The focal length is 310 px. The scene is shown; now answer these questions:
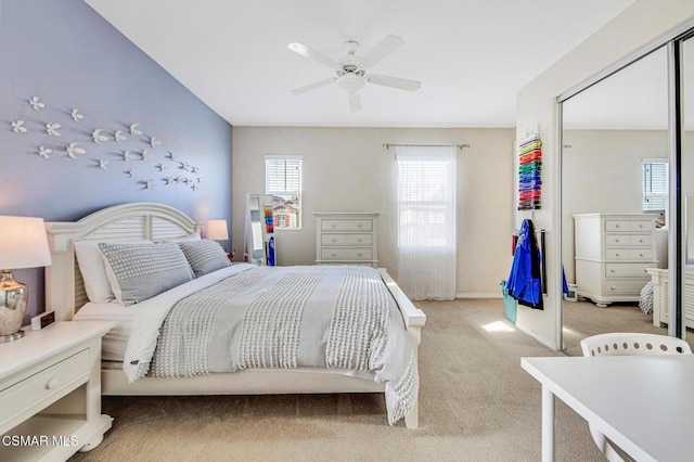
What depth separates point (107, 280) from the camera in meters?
2.02

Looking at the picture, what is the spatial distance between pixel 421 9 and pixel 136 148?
252 centimetres

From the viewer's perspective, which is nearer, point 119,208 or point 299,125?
point 119,208

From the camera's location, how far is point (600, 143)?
2.47 m

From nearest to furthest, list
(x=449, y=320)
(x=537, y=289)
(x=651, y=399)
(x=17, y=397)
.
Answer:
(x=651, y=399), (x=17, y=397), (x=537, y=289), (x=449, y=320)

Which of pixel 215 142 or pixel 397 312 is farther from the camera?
pixel 215 142

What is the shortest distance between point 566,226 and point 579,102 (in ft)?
3.58

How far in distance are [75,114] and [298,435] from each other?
2473 millimetres

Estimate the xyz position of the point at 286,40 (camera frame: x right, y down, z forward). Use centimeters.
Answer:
(-50, -157, 255)

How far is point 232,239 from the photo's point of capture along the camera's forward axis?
4.82 meters

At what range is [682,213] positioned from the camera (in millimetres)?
1824

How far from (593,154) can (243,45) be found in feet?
9.98

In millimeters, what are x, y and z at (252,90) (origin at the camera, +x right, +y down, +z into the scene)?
(-1073, -1587, 3500)

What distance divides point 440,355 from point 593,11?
2.92 m

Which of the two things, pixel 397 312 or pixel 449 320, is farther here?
pixel 449 320

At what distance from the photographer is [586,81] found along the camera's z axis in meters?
2.62

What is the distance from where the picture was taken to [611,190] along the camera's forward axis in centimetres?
234

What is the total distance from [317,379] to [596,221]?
2516 millimetres

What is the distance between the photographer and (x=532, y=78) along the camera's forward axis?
10.6 feet

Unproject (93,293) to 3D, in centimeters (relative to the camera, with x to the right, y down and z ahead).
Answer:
(-160, 39, 195)

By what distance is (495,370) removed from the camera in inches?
99.6

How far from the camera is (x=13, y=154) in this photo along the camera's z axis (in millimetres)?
1689

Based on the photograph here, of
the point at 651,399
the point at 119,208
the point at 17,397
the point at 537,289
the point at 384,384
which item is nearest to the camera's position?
the point at 651,399
